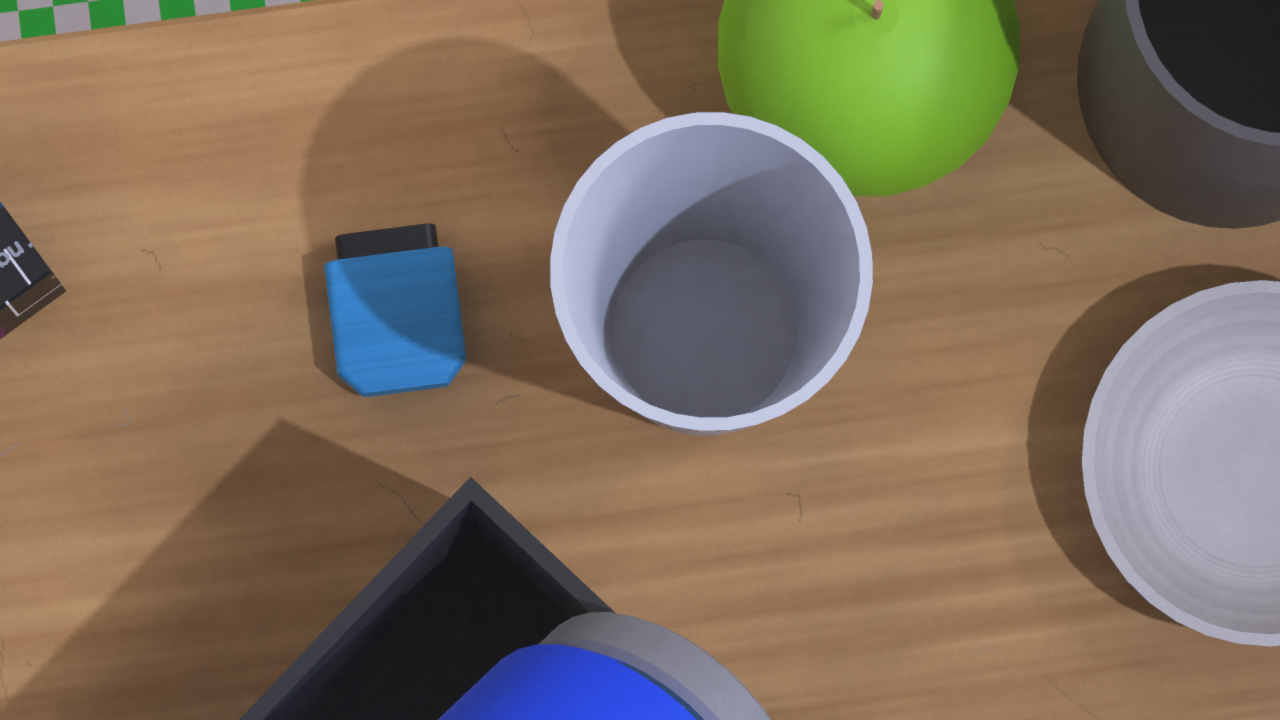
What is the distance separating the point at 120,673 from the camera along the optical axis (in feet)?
3.761

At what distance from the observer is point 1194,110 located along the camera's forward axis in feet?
3.464

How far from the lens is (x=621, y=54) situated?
46.05 inches

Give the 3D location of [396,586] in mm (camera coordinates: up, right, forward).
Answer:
(-54, -58, 1087)

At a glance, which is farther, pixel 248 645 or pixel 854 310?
pixel 248 645

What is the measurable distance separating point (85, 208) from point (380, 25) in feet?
0.292

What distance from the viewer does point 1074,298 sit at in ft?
3.809

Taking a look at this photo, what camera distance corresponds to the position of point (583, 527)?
1152 millimetres

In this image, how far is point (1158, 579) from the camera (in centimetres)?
113.5

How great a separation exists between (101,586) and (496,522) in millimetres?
127

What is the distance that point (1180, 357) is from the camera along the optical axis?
3.768 ft

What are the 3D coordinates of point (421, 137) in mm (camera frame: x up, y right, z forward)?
(57, -56, 1166)

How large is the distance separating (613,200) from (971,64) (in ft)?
0.310

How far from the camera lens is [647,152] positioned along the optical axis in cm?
107.7

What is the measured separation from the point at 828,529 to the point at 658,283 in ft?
0.249

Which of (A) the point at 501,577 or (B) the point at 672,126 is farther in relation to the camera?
(A) the point at 501,577
